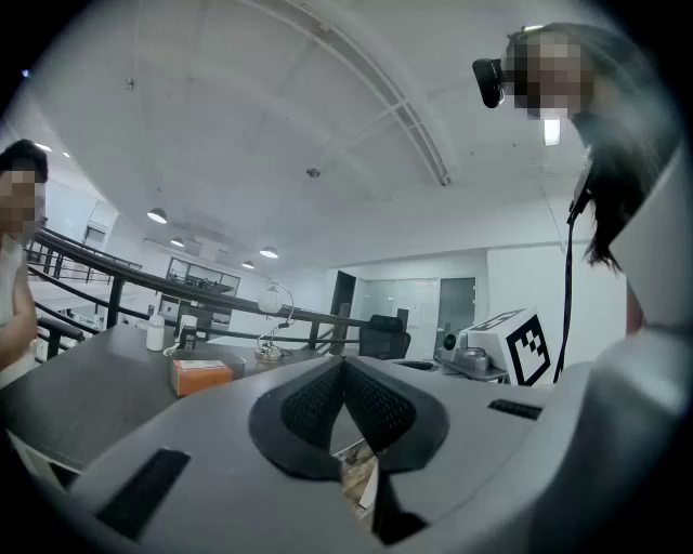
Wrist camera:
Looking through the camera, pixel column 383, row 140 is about 202 centimetres away.
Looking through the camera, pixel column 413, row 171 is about 248 centimetres away.
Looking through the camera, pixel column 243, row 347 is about 82 centimetres away.
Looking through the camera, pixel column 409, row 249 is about 271 centimetres away.
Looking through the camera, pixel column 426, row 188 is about 274 centimetres away.
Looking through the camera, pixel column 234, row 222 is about 438 centimetres away.
